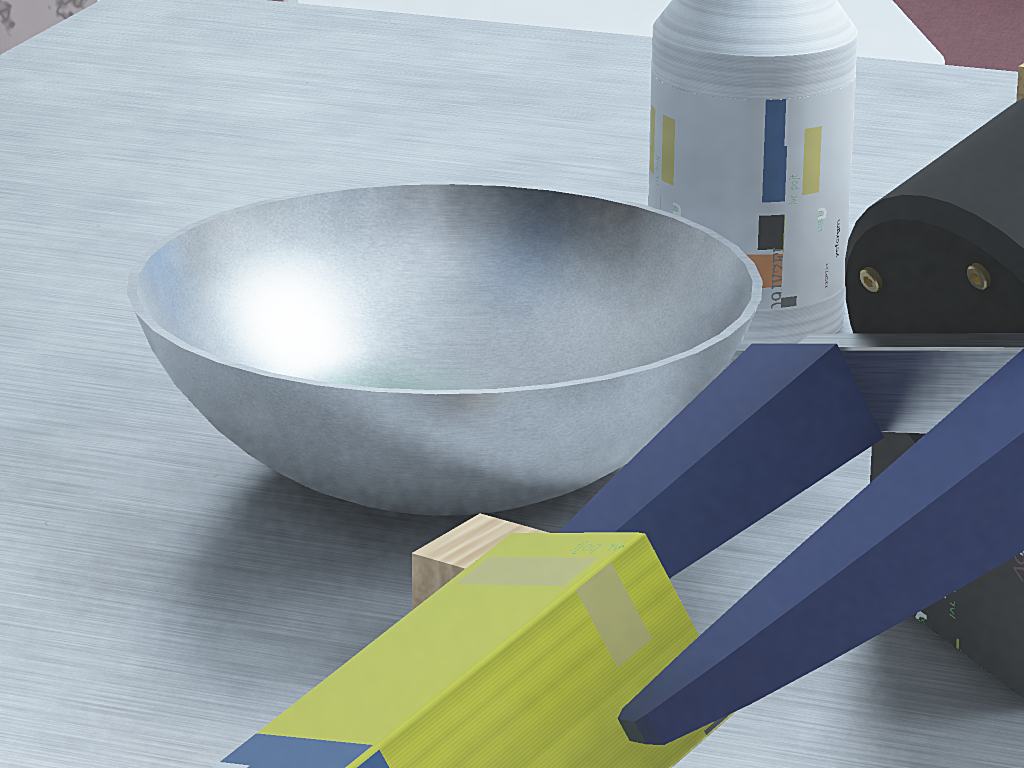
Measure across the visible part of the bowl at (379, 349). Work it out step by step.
Real size ≈ 17.0 cm
Endpoints: (155, 354), (740, 342)
Apparent size = sqrt((740 - 155)^2 + (354 - 342)^2) = 585 px
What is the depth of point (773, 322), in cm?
108.2
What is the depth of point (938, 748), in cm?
82.0
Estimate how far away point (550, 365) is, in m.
1.037
